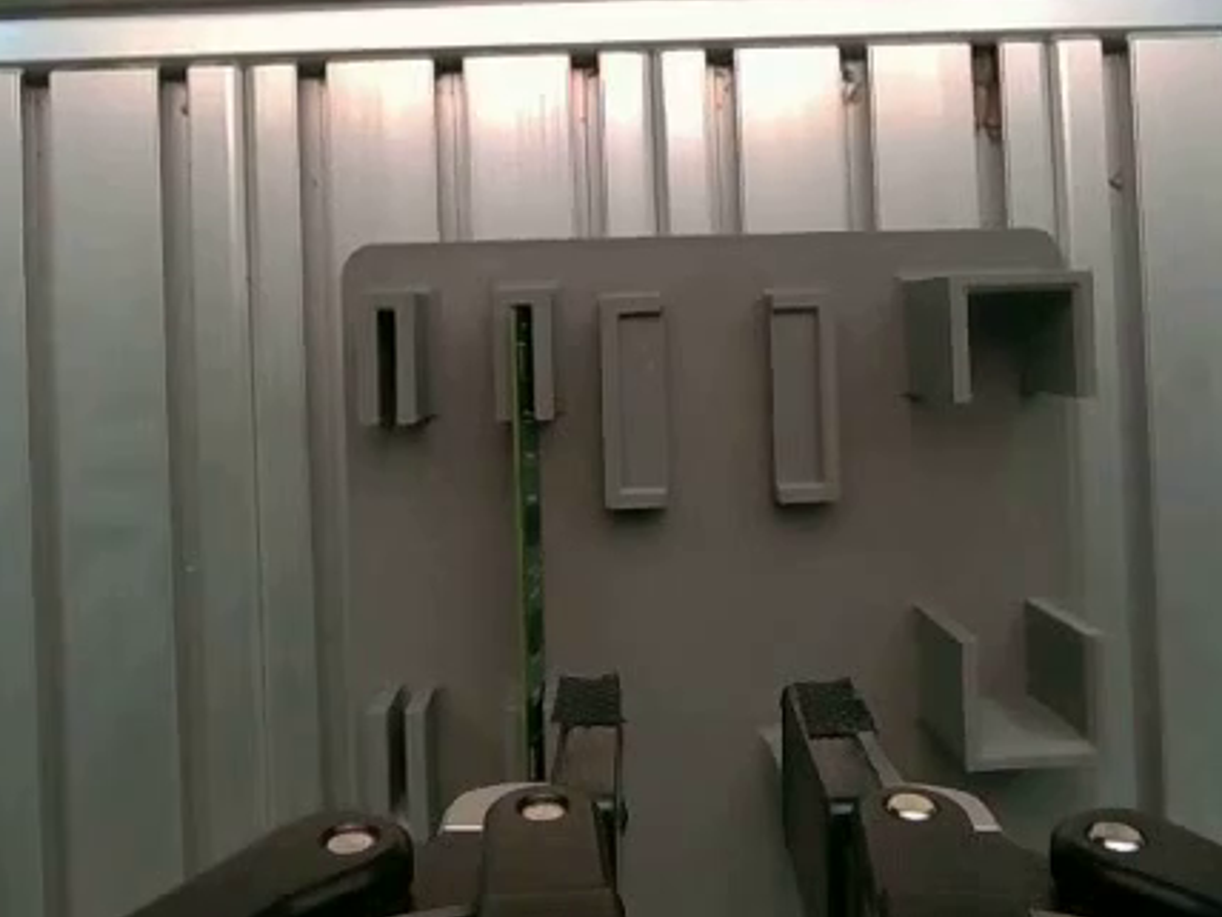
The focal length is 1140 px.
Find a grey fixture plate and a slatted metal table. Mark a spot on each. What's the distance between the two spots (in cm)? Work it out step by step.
Grey fixture plate: pixel (866, 595), depth ≈ 32.2 cm
Slatted metal table: pixel (9, 447), depth ≈ 32.2 cm
Offset across the image ≈ 24.8 cm
Depth offset = 32.2 - 32.2 = 0.0 cm
Straight-line distance = √(offset across the image² + depth offset²) = √(24.8² + 0.0²) = 24.8 cm
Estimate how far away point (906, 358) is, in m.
0.325
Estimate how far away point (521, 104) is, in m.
0.331
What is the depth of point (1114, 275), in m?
0.338
